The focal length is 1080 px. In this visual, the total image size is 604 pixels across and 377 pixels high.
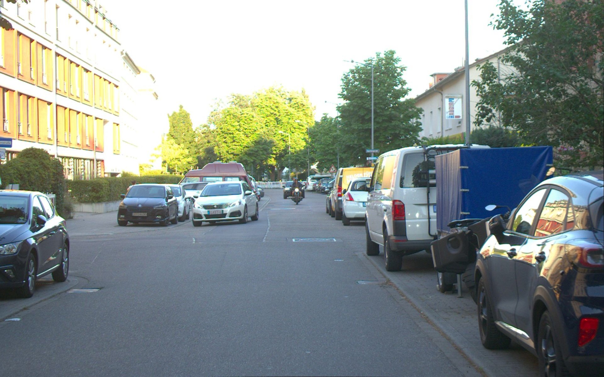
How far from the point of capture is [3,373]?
8781 mm

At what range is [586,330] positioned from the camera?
6.27 meters

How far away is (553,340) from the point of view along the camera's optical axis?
694 centimetres

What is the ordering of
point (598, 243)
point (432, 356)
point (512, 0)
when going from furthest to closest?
point (512, 0) → point (432, 356) → point (598, 243)

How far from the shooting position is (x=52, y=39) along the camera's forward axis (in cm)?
6874

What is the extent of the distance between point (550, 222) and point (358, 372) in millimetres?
2642

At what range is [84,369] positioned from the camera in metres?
8.84

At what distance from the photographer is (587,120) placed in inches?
826

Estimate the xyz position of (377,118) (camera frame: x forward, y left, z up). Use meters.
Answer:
(68.55, -4.92, 4.16)

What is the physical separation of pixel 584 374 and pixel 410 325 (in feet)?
17.1

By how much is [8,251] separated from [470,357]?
710 cm

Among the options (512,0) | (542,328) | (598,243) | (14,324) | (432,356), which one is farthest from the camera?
(512,0)

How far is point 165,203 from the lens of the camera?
37.0 m

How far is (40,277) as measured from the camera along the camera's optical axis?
14602mm

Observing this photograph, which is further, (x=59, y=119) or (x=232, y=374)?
(x=59, y=119)

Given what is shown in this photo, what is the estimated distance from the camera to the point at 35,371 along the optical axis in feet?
29.0

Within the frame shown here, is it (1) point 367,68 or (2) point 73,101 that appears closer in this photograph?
(1) point 367,68

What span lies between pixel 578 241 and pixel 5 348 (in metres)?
5.97

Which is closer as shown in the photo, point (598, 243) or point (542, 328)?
point (598, 243)

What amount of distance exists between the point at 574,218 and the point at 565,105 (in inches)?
536

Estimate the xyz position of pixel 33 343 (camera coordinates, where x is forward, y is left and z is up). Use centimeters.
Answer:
(1051, 260, -154)

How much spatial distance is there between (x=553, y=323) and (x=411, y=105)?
63.0 metres

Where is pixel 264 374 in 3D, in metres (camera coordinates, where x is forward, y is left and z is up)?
(8.47, 0.28, -1.48)
